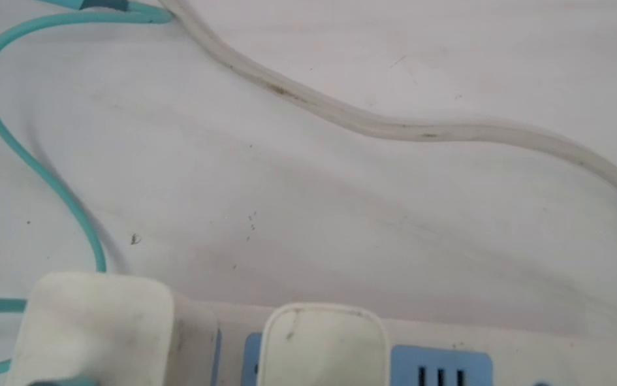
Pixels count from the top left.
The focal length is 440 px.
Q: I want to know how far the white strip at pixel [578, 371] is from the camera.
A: approximately 14.1 cm
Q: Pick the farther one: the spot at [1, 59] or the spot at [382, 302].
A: the spot at [1, 59]
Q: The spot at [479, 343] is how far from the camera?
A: approximately 14.2 cm
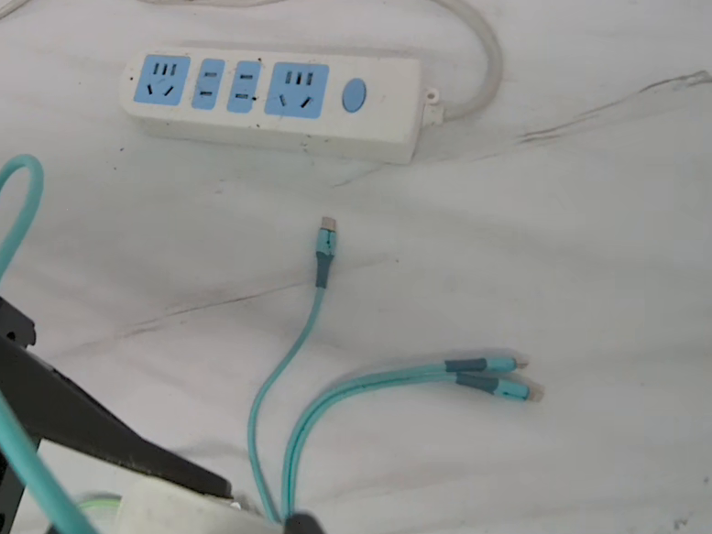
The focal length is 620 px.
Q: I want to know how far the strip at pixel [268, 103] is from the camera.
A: approximately 36.6 cm
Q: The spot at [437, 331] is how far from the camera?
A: approximately 35.7 cm
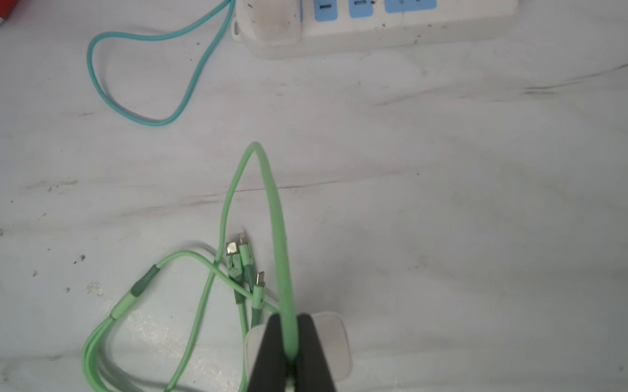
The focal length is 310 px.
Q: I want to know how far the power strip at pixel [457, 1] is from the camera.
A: approximately 20.6 cm
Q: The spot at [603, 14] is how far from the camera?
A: approximately 23.2 cm
